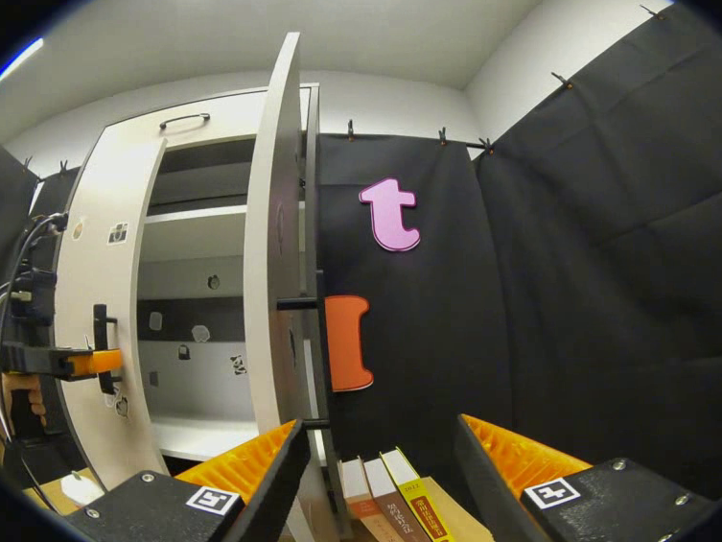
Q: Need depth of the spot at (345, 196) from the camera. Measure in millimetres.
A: Around 1020 millimetres
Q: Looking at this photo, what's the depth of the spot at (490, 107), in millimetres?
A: Around 1726 millimetres
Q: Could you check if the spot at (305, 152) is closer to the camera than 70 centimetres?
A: Yes
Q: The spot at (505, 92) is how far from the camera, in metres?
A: Around 1.518 metres
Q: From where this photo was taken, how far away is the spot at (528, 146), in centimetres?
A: Around 87.2 centimetres
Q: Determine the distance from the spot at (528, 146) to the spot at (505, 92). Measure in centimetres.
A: Around 111.4 centimetres
